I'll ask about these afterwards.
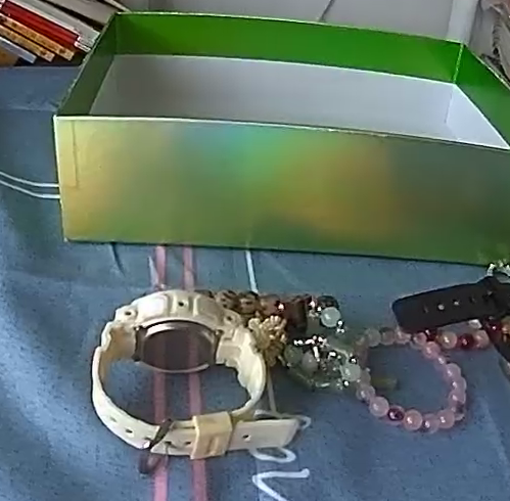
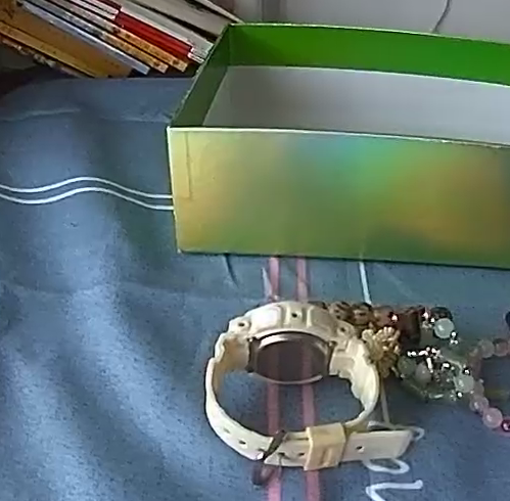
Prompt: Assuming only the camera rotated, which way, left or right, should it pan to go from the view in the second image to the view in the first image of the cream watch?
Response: Right.

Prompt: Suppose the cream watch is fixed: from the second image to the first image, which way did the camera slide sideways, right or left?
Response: Right.

